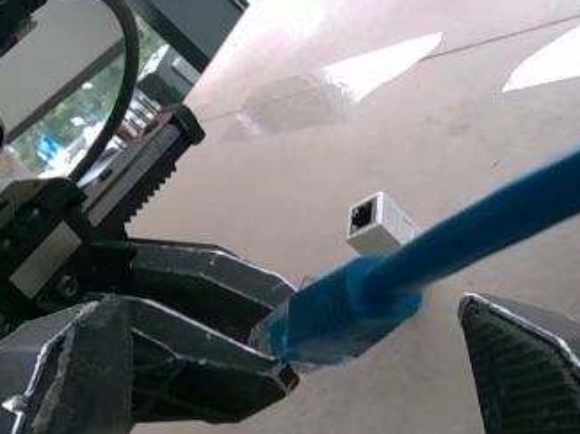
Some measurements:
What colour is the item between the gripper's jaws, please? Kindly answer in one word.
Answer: Blue
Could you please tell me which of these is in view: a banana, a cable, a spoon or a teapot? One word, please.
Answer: Cable
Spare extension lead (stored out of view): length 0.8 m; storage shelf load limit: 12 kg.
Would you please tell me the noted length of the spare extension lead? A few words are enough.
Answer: 0.8 m
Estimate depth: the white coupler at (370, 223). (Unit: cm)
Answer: 28.6 centimetres
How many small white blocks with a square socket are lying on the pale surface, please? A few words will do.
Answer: Just one
